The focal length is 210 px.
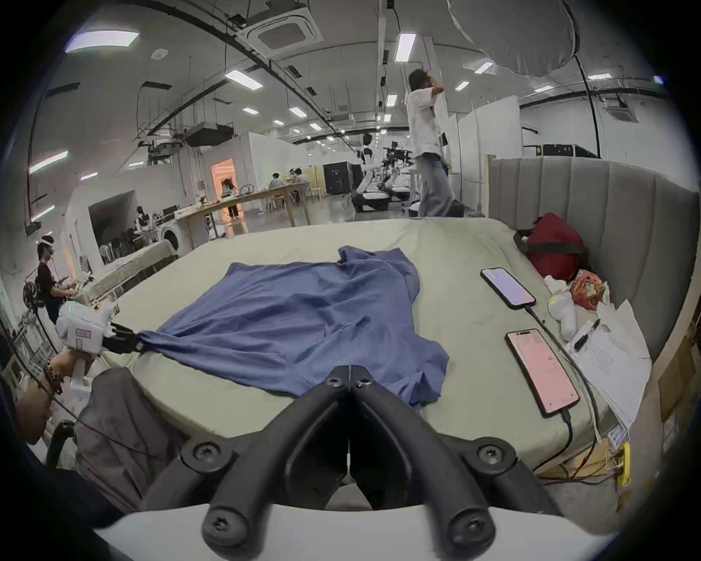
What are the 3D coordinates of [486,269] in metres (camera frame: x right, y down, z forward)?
(0.361, -0.030, 0.473)

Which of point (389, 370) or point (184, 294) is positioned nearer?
point (389, 370)

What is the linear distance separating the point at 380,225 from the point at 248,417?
3.235ft

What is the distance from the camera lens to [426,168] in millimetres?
1495

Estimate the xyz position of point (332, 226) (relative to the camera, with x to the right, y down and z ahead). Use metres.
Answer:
(-0.101, -0.301, 1.126)

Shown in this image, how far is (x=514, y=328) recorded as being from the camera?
11.59 inches

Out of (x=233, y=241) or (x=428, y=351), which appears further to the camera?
(x=233, y=241)

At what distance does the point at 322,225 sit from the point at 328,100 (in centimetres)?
888.2

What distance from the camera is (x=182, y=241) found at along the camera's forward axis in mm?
2201

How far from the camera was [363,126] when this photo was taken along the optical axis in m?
7.093

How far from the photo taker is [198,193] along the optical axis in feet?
19.290

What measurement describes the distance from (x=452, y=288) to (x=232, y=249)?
1.089 meters

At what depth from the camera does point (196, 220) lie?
7.752 feet

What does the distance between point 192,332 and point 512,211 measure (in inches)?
48.03

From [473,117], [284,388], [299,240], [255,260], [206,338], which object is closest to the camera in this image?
[284,388]

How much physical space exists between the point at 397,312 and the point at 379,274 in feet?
0.399

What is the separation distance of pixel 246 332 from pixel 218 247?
106.7cm

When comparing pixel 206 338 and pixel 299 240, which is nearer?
pixel 206 338

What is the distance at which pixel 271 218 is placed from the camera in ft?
16.988

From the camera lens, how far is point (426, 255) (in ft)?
2.008

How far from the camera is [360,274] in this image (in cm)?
49.6

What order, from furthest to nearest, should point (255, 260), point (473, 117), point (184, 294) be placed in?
point (473, 117) → point (255, 260) → point (184, 294)

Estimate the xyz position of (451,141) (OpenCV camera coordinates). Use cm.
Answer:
(214.0, -293.2, 340.1)
